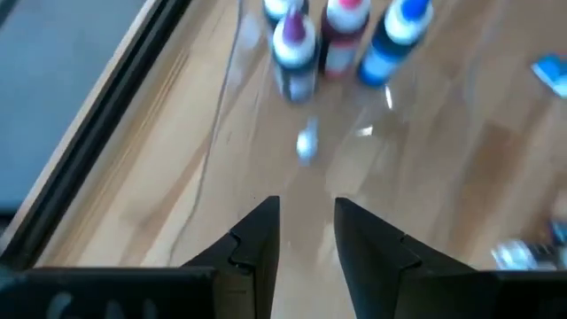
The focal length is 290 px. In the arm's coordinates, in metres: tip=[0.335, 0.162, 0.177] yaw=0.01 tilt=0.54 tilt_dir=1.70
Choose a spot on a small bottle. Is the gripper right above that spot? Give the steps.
Small bottle: at (404, 22)
Where the gripper would land: (309, 215)
Gap right in the picture ≈ 0.061 m
Gap up in the picture ≈ 0.118 m
Picture right, in the arm's axes = (cos(yaw), sin(yaw)) = (cos(0.01), sin(0.01)) = (1.000, 0.010)
Picture up, in the arm's axes = (-sin(yaw), cos(yaw)) = (-0.010, 1.000)
Move = gap right × picture right + gap up × picture up = 0.061 × (1.000, 0.010) + 0.118 × (-0.010, 1.000) = (0.060, 0.119) m
New position = tip + move = (0.335, 0.162) + (0.060, 0.119) = (0.395, 0.281) m
Length of the move = √(0.060² + 0.119²) = 0.133 m
Lined up (within 0.02 m)? 0.133 ≥ 0.02, so no
